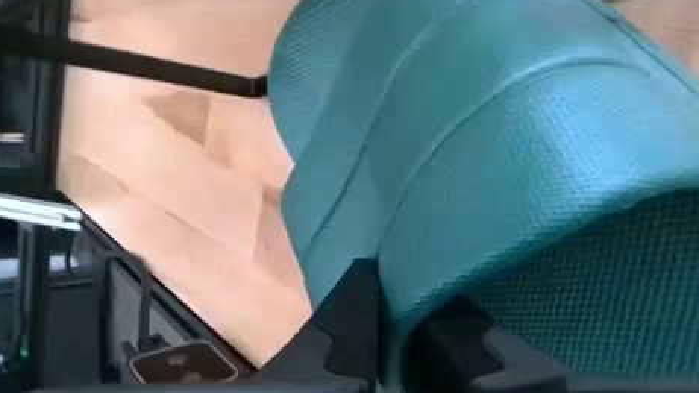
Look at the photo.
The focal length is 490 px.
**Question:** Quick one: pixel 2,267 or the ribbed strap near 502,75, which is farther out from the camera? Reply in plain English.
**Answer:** Pixel 2,267 is further away.

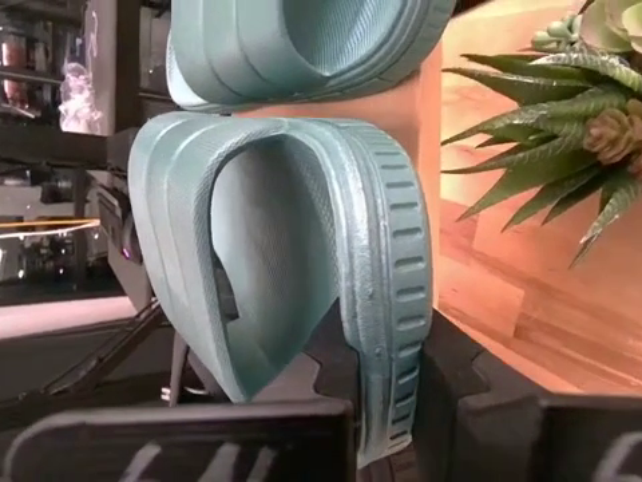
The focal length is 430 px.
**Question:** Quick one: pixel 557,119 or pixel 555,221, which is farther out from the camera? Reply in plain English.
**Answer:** Pixel 555,221 is further away.

